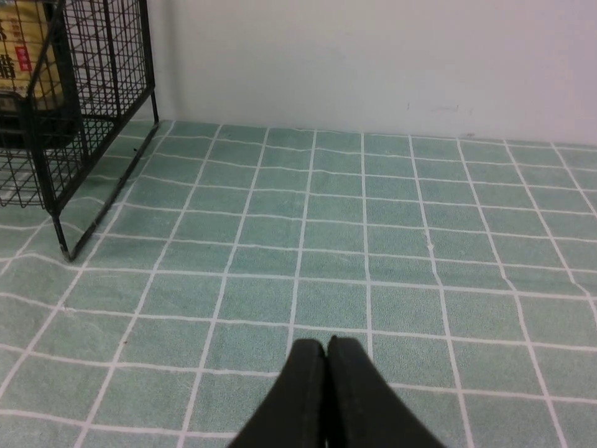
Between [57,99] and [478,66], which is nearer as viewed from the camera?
[57,99]

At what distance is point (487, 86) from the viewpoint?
1.776ft

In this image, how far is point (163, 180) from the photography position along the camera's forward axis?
48.9 centimetres

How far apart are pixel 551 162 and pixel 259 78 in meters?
0.292

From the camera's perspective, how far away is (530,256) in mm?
409

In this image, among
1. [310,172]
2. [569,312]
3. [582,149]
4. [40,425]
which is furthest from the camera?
[582,149]

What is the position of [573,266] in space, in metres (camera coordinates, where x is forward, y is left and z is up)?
(0.402, -0.197, -0.030)

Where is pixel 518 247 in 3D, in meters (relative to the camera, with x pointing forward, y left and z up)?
(0.420, -0.164, -0.017)

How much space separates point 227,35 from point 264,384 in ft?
1.151

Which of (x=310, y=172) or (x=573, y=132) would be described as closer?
(x=310, y=172)

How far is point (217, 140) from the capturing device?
0.554m

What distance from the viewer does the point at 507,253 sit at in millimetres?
412

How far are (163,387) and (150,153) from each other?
28.1cm

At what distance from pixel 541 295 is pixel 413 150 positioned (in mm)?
219

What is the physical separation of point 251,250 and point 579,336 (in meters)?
0.221

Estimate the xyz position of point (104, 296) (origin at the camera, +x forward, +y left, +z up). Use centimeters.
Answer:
(36.1, 12.3, -4.6)

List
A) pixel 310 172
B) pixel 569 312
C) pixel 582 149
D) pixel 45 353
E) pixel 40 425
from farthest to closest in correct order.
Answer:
1. pixel 582 149
2. pixel 310 172
3. pixel 569 312
4. pixel 45 353
5. pixel 40 425

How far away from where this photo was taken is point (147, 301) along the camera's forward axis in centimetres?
35.9

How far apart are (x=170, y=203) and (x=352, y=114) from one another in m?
0.215

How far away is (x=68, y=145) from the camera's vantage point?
0.440m

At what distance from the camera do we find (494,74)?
53.3 centimetres

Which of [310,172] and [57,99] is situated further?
[310,172]

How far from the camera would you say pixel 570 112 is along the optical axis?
55.0cm
